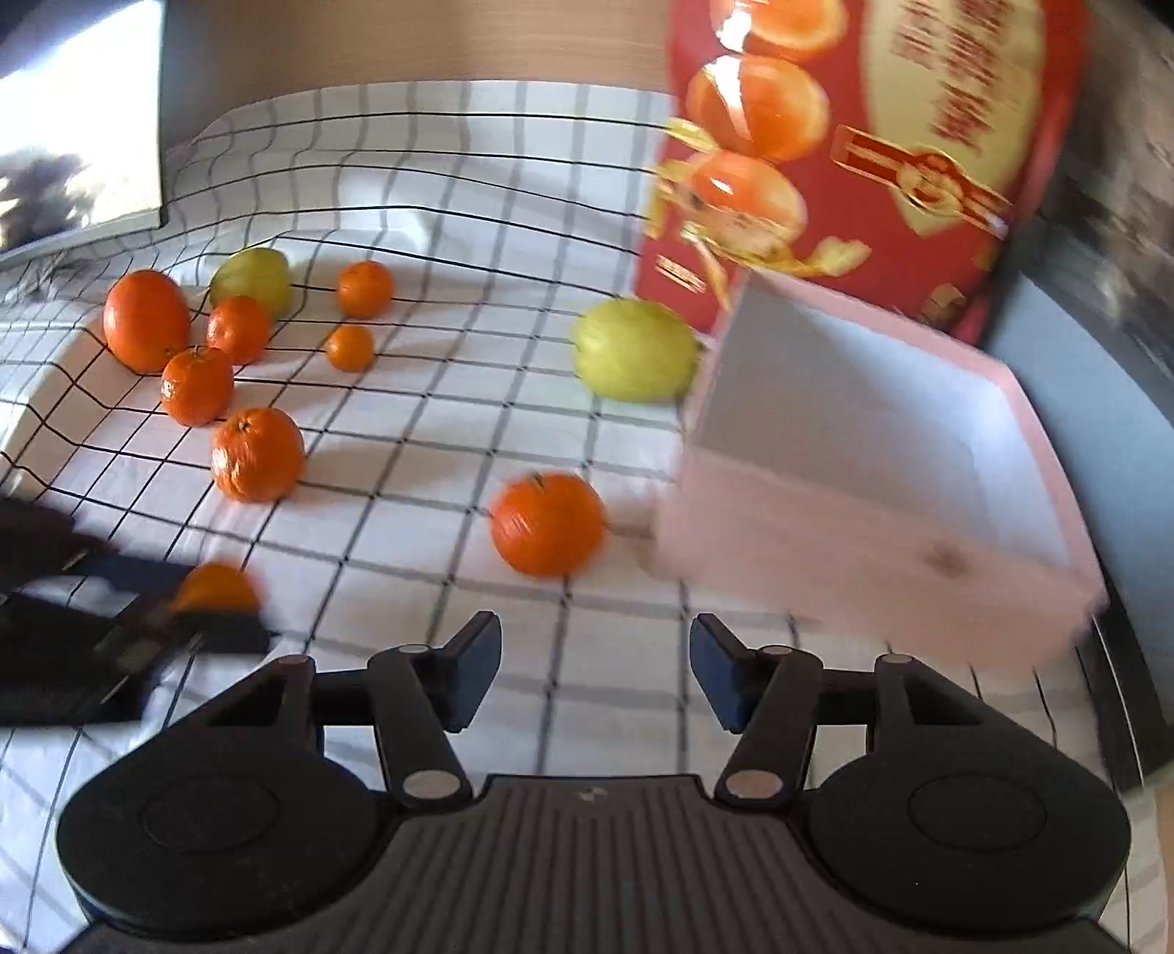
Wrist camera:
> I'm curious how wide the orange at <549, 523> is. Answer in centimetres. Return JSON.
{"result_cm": 4.5}
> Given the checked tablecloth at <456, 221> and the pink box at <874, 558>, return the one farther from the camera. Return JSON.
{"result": "checked tablecloth"}
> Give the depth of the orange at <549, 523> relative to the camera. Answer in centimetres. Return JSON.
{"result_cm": 19.8}
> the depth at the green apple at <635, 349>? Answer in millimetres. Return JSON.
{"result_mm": 270}
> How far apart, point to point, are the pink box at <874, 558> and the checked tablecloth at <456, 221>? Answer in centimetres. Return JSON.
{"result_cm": 35.1}
